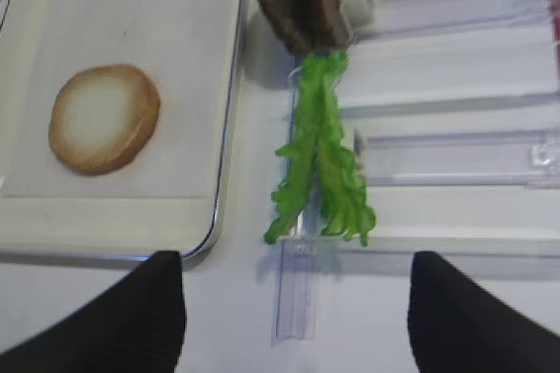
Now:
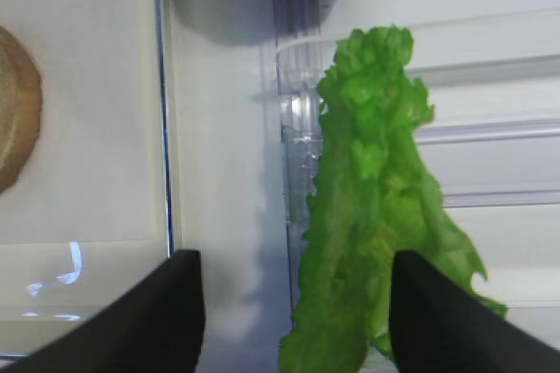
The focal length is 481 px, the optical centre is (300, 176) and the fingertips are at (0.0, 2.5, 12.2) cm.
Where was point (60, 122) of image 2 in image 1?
[165, 129]
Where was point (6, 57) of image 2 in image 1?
[144, 88]
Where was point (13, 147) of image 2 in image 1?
[136, 136]
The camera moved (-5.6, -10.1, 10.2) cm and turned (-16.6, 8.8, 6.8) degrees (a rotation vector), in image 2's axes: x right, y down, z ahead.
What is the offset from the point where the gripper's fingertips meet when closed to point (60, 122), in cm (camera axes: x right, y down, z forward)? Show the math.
Match in image 1: (165, 129)
Lens distortion: small
Corrected for the turn = (165, 129) rotated by (16.6, -8.8, -6.8) degrees = (53, -4)
Parallax in y = -4 − 122 = -126 px
Pixels from centre = -4 − 176 = -180 px
Depth = (focal length × move down − pixels from centre × move ahead) ÷ parallax = (481 × (-10.1) − (-180) × 10.2) ÷ (-126) = (-4858.1 − (-1836)) ÷ (-126) = -3022.1 ÷ (-126) = 24.0 cm
Right of the camera ≈ -11.8 cm
Down from the camera ≈ -2.7 cm
Offset = (right, down, depth) − fingertips = (-11.8, -2.7, 24.0) − (0.0, 2.5, 12.2) = (-11.8, -5.2, 11.8) cm
Would closing now pinch that exact spot? no
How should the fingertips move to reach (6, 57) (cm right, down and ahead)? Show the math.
Match in image 1: (144, 88)
Lens distortion: small
Corrected for the turn = (144, 88) rotated by (16.6, -8.8, -6.8) degrees = (15, -53)
Parallax in y = -53 − 57 = -110 px
Pixels from centre = -53 − 176 = -229 px
Depth = (focal length × move down − pixels from centre × move ahead) ÷ parallax = (481 × (-10.1) − (-229) × 10.2) ÷ (-110) = (-4858.1 − (-2335.8)) ÷ (-110) = -2522.3 ÷ (-110) = 22.9 cm
Right of the camera ≈ -13.8 cm
Down from the camera ≈ -5.6 cm
Offset = (right, down, depth) − fingertips = (-13.8, -5.6, 22.9) − (0.0, 2.5, 12.2) = (-13.8, -8.1, 10.7) cm
Would closing now pinch that exact spot? no
